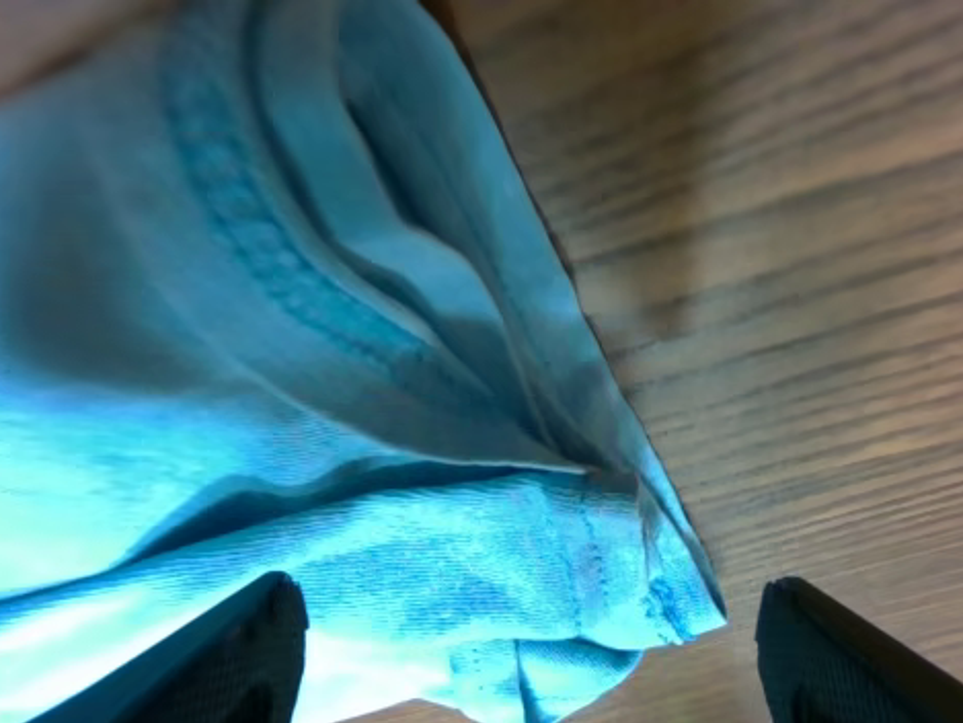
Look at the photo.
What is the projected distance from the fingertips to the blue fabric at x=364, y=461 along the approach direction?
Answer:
Something like 0.9 inches.
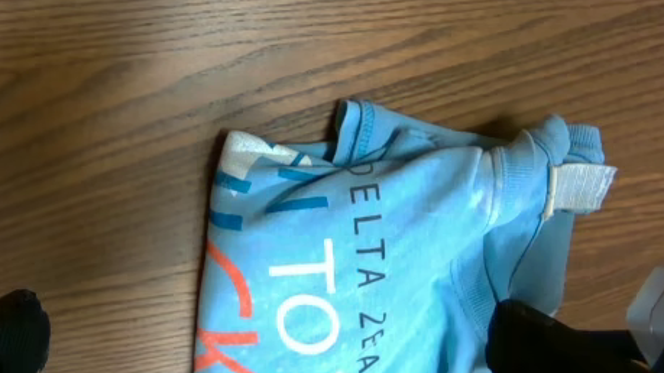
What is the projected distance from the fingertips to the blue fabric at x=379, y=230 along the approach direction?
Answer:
Something like 5.3 inches.
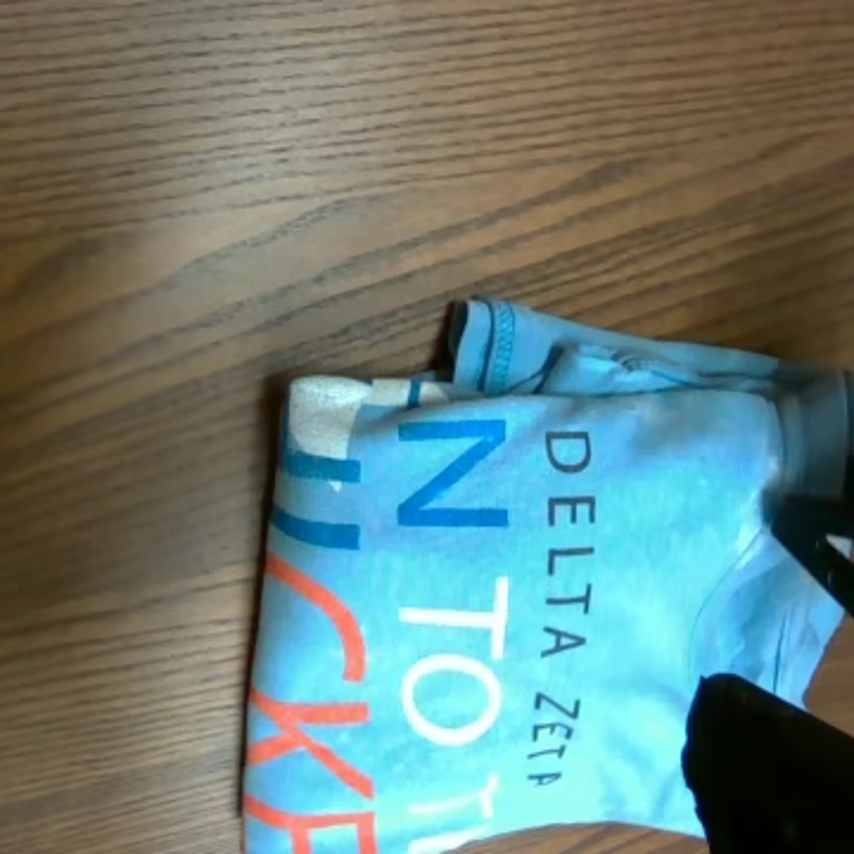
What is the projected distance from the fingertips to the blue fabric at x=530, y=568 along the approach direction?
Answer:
Something like 5.2 inches.
